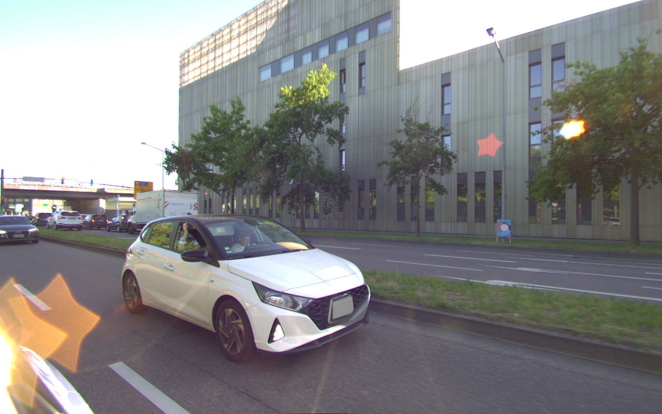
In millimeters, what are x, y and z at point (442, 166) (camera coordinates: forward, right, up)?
(21959, 7478, 2427)

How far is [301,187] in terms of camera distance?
3080 cm

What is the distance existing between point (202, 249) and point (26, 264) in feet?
27.4

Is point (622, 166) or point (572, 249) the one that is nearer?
point (572, 249)

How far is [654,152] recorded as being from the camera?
14044mm

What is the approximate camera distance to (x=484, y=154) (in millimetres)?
25145

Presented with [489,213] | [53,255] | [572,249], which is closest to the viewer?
[53,255]

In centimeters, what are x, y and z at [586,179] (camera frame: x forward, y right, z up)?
(1843, 1398, 137)

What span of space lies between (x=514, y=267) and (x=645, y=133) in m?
8.93

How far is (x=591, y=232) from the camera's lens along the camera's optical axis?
2099cm

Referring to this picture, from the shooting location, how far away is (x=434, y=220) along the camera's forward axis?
27.4 m

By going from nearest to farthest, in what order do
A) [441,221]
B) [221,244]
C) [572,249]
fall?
[221,244] → [572,249] → [441,221]

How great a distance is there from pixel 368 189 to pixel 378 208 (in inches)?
78.9

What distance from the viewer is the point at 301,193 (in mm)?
27556

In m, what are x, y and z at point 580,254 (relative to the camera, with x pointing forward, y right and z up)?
(14.46, 10.71, -1.97)

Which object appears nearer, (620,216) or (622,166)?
(622,166)

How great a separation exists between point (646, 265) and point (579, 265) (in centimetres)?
222

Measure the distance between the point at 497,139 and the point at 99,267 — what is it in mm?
24709

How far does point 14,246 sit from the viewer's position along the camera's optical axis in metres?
16.6

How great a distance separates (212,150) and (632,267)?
30521 millimetres

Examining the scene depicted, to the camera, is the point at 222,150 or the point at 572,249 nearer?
the point at 572,249

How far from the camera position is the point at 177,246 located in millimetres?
5651

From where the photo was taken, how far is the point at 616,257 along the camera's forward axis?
12.9 meters
